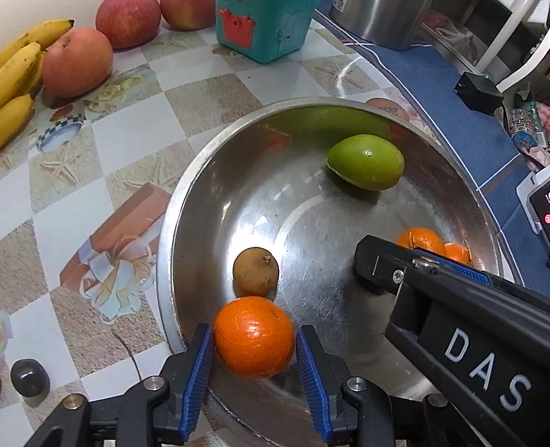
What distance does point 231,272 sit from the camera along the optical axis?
158 mm

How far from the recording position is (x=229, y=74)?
0.225 metres

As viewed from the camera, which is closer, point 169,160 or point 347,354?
point 347,354

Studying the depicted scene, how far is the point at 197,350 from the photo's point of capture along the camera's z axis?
90mm

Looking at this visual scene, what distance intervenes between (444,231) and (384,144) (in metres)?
0.088

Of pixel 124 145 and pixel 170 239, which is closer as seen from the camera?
pixel 170 239

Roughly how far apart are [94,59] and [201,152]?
0.517 feet

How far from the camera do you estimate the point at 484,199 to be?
0.223 meters

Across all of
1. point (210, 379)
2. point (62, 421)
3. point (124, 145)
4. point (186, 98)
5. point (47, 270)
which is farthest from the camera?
point (186, 98)

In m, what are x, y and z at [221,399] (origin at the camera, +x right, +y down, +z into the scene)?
(-0.024, 0.080, 0.106)

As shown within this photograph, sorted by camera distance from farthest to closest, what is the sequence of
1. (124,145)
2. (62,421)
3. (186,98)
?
(186,98), (124,145), (62,421)

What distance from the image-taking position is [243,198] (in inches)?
6.84

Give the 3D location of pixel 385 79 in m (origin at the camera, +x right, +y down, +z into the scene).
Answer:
(0.123, -0.161, 0.259)

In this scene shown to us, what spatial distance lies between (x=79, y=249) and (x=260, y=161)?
13.4 cm

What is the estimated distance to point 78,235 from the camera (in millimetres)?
151

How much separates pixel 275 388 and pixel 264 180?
0.129m

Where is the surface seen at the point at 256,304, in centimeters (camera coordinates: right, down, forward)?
(-0.8, 3.5, 11.5)

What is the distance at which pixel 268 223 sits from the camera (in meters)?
0.175

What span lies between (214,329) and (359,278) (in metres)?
0.101

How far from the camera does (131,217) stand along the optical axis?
163mm

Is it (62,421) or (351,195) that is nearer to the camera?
(62,421)

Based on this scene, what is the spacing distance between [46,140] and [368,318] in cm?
29.5

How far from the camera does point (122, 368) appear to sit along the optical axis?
0.129 metres
